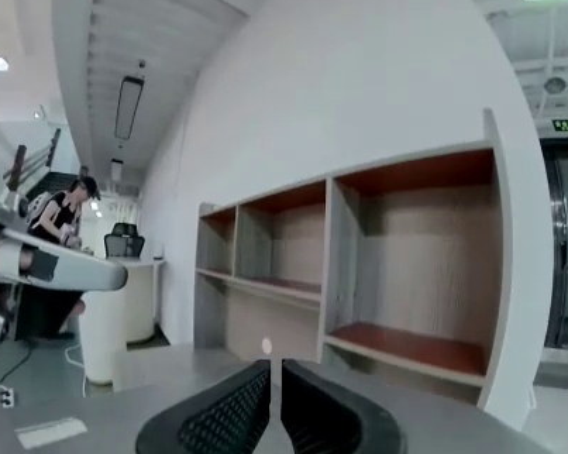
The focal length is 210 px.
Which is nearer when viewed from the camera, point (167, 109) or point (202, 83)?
point (202, 83)

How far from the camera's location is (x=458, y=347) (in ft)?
0.784

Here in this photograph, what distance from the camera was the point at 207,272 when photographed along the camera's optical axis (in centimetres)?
68.1

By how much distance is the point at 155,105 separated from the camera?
87.34 inches

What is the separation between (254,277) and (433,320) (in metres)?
0.454

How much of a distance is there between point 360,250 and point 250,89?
927 millimetres

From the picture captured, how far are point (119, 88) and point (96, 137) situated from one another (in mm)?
1351

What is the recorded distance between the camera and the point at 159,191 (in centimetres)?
225.8

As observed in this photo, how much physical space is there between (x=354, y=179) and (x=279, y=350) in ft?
1.662

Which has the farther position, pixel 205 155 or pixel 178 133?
pixel 178 133

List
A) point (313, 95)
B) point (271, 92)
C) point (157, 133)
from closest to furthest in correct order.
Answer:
point (313, 95), point (271, 92), point (157, 133)

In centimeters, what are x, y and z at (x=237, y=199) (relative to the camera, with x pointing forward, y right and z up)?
(85.2, -18.7, 11.4)

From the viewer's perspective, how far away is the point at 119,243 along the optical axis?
7.114 feet

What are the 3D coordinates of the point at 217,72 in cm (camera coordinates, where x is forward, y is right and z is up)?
(138.2, -47.2, 115.2)

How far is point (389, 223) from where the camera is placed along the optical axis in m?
0.399

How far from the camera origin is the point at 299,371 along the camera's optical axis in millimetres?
83

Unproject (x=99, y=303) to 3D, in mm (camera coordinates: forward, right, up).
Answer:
(929, -1068, -411)

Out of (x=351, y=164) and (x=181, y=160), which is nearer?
(x=351, y=164)

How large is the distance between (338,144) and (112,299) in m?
1.380

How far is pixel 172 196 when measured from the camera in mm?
1730

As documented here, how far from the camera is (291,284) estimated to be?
488 mm

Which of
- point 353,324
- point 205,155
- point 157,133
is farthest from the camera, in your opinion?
point 157,133

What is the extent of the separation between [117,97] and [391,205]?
10.090ft
